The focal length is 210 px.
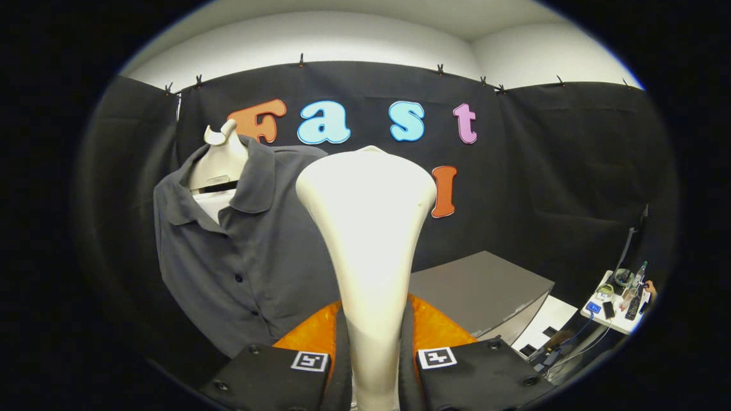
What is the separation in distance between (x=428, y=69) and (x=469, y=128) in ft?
1.60

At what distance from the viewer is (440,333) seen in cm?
8.2

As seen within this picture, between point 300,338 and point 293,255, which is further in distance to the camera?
point 293,255

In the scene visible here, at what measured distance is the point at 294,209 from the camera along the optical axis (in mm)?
353

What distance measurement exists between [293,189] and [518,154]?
54.60 inches

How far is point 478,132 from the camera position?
1.06 meters

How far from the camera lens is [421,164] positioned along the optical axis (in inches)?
39.89

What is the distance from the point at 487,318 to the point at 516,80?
74.48 inches

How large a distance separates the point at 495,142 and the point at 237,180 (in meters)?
1.40

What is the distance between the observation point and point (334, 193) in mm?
131

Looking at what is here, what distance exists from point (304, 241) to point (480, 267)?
1.869ft

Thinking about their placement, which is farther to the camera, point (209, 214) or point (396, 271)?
point (209, 214)

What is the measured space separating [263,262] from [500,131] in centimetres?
151.0

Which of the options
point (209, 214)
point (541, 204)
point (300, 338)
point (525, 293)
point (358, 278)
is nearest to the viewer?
point (300, 338)

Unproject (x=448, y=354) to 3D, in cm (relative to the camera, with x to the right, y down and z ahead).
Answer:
(3.4, 7.2, 5.9)

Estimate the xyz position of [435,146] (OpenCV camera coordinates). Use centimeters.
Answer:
(36.5, -35.9, 101.1)

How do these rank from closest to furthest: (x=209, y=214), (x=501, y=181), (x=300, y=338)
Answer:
(x=300, y=338) < (x=209, y=214) < (x=501, y=181)

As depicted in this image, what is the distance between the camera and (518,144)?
40.89 inches

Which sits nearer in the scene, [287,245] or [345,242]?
[345,242]

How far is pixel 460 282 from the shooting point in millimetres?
526

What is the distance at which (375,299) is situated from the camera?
10.7 centimetres

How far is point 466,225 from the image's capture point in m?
1.15

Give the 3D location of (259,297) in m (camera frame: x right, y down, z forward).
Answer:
(-0.217, 0.211, 0.339)
